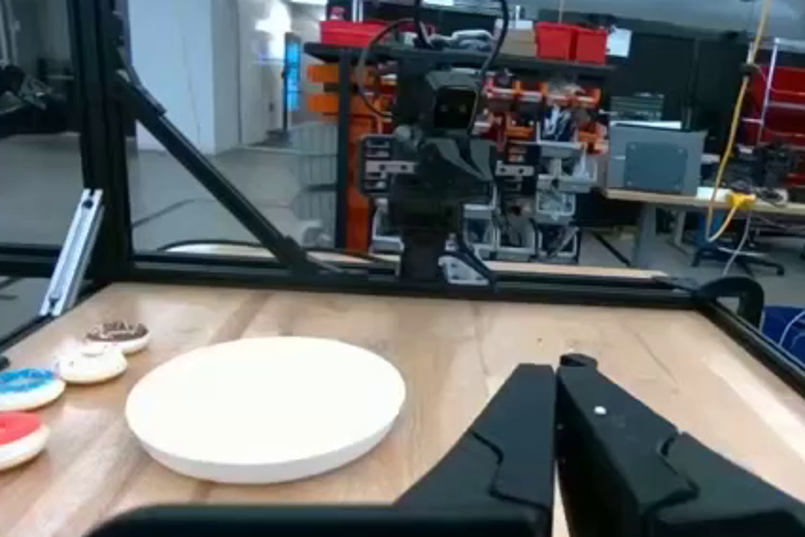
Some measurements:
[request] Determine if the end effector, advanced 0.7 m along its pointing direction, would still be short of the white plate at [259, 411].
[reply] no
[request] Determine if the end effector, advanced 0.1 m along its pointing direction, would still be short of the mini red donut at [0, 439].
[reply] yes
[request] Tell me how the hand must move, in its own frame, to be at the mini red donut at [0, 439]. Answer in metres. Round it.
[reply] It's 0.31 m left, 0.17 m down and 0.21 m forward.
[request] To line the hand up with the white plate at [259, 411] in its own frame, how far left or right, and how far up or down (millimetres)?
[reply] The alignment correction needed for the white plate at [259, 411] in the gripper's frame is 180 mm left and 193 mm down.
